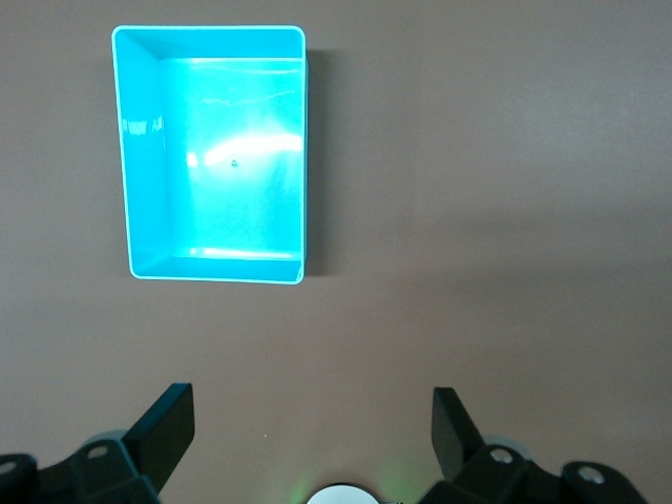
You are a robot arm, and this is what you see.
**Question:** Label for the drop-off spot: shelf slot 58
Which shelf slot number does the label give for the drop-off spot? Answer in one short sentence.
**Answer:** The label gives shelf slot 58.

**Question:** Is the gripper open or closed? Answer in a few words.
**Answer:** It is open.

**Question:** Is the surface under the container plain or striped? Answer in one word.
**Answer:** Plain

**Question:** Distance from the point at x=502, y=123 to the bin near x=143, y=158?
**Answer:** Around 51.9 cm.

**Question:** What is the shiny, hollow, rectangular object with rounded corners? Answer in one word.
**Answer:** Bin

